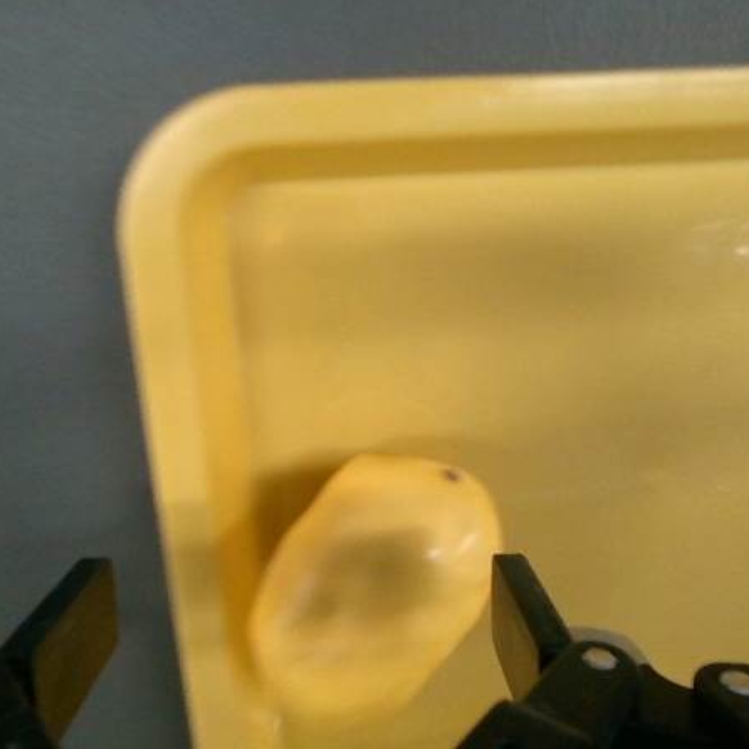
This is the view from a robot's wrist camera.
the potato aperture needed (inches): 2.2
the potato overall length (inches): 3.5
